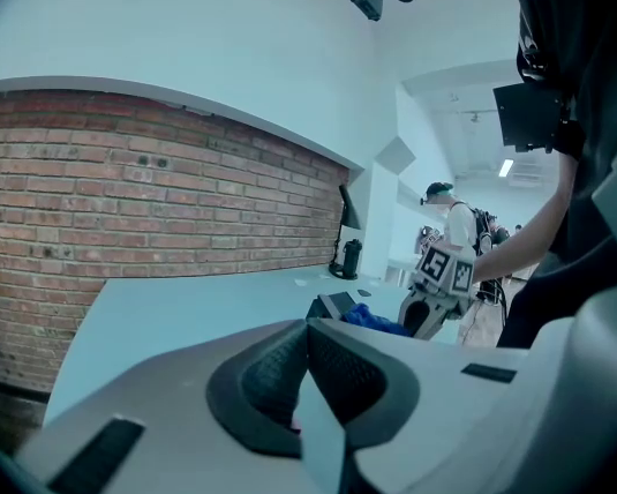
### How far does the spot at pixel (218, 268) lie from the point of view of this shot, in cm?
Roughly 72.5 cm.

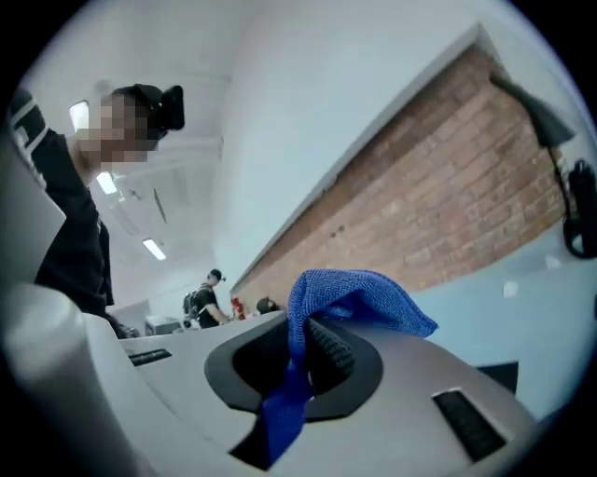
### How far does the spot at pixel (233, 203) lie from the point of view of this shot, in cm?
Roughly 156.1 cm.

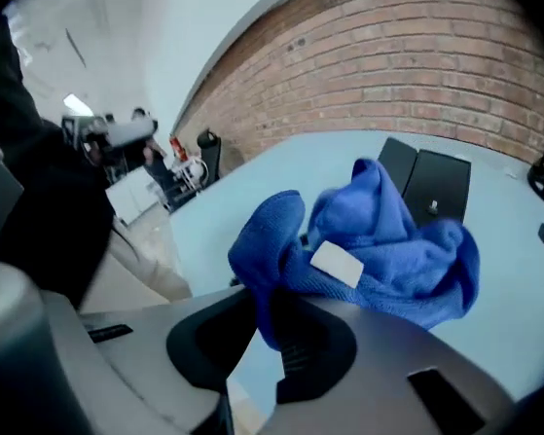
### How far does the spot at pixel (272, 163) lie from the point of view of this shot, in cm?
Roughly 54.1 cm.

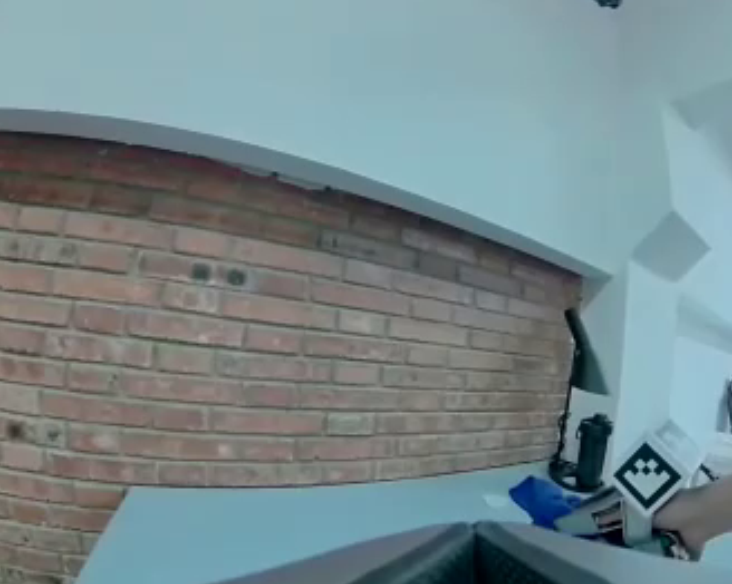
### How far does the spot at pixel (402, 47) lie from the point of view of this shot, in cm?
Roughly 76.5 cm.

